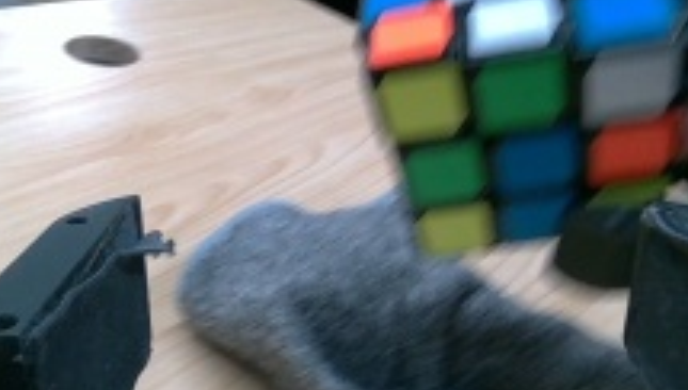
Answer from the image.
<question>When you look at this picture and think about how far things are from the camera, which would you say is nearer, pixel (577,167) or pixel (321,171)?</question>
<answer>pixel (577,167)</answer>
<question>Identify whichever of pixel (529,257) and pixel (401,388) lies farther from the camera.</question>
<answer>pixel (529,257)</answer>
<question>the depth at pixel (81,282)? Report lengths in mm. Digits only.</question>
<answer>80</answer>
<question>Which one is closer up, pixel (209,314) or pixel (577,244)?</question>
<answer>pixel (577,244)</answer>
